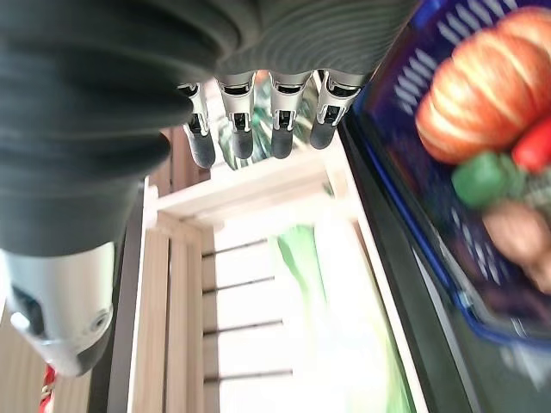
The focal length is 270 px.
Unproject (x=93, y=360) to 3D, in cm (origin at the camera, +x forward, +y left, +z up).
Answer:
(7.6, 4.6, -3.9)

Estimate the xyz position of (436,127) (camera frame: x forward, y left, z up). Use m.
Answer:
(0.431, -0.275, 0.145)

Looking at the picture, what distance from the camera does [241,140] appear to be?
0.538 feet

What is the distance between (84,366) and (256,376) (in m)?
0.488

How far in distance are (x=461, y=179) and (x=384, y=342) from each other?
0.950 feet

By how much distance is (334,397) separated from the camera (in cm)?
38.0

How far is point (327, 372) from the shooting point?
392 mm

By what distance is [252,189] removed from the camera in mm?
474

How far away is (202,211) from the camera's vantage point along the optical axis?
1.733 feet

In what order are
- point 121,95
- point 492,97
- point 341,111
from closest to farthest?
point 121,95 < point 341,111 < point 492,97

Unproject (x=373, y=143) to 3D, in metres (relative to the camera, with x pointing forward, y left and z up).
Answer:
(0.471, -0.192, 0.132)

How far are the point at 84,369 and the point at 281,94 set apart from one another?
132 mm

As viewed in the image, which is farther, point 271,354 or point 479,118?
point 271,354

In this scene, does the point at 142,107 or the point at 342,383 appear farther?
the point at 342,383

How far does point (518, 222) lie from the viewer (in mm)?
401

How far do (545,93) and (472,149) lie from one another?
0.103 meters

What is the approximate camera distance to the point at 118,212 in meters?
0.062

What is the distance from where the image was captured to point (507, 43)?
352mm

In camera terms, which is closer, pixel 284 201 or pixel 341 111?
pixel 341 111

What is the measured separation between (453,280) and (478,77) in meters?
0.273

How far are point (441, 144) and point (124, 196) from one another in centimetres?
51.2

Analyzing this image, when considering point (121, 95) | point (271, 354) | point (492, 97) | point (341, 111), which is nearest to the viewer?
point (121, 95)

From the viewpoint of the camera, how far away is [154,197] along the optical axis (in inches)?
20.42
